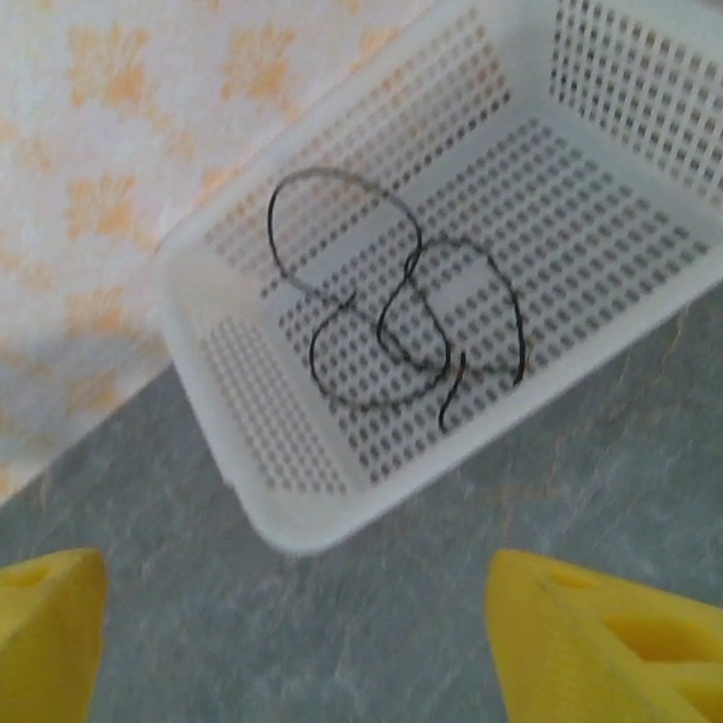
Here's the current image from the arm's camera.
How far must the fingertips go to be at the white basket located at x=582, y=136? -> 42.6 cm
